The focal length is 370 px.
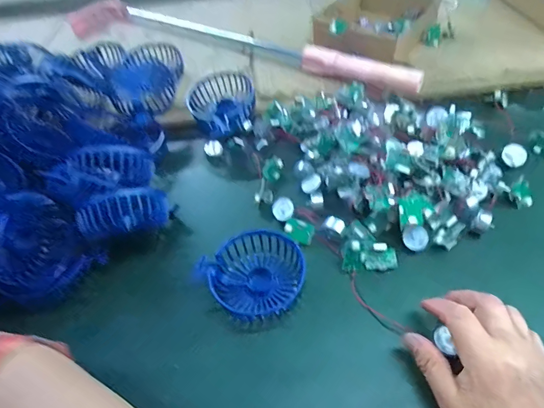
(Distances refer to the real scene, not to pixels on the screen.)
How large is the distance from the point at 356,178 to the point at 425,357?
18.8 cm

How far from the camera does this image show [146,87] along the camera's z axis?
0.515 meters

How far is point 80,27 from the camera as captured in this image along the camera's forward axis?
684 millimetres

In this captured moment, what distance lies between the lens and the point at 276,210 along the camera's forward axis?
41.2 centimetres

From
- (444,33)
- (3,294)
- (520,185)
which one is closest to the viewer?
(3,294)

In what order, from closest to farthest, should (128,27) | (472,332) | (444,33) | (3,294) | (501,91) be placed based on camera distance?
(472,332) → (3,294) → (501,91) → (444,33) → (128,27)

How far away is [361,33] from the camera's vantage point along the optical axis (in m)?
0.523

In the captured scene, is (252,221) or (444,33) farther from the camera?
(444,33)

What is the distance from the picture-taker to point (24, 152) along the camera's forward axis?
425 mm

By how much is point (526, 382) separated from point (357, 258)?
0.161m

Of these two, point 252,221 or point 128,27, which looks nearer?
point 252,221

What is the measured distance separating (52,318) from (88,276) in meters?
0.049

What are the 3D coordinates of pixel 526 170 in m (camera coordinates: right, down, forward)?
(0.289, -0.038, 0.428)

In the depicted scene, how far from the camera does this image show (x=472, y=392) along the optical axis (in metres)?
0.256

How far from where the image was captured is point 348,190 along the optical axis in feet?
1.298

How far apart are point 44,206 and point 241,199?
0.207 metres

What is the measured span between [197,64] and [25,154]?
355 mm

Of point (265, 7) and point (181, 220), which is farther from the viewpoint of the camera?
point (265, 7)

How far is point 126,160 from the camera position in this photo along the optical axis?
0.391 m

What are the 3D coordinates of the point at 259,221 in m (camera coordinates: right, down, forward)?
(-0.015, 0.020, 0.424)

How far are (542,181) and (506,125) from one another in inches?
3.21

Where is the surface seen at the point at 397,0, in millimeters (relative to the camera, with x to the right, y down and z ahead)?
(218, -353, 651)

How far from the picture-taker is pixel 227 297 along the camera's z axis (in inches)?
14.08
